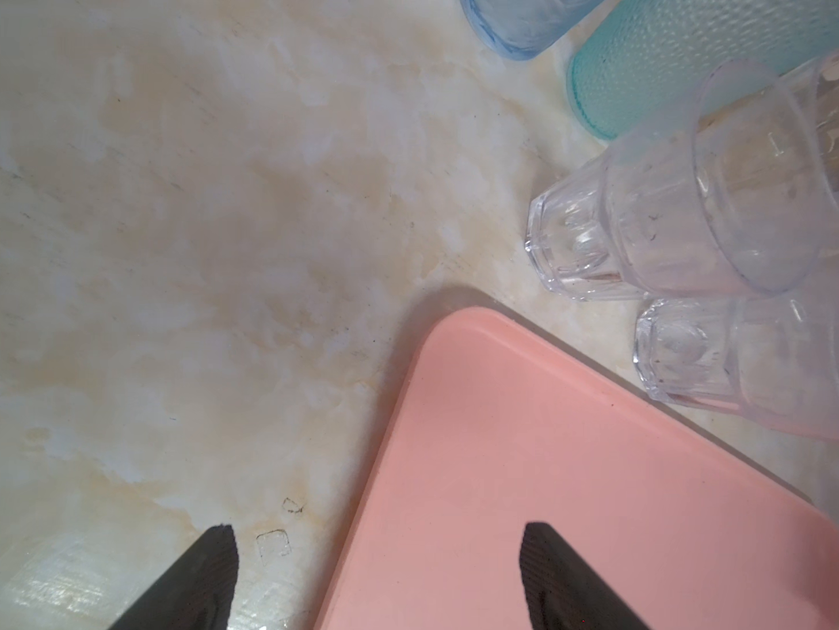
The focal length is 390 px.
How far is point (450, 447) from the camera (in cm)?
18.9
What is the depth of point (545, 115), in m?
0.226
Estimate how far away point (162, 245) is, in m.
0.151
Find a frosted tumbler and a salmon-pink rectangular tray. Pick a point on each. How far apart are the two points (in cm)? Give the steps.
Frosted tumbler: pixel (701, 209), depth ≈ 12.9 cm
Salmon-pink rectangular tray: pixel (517, 440), depth ≈ 20.3 cm
Difference across the image ≈ 9.8 cm
Depth difference = 20.3 - 12.9 = 7.4 cm
Distance = √(difference across the image² + depth difference²) = √(9.8² + 7.4²) = 12.3 cm
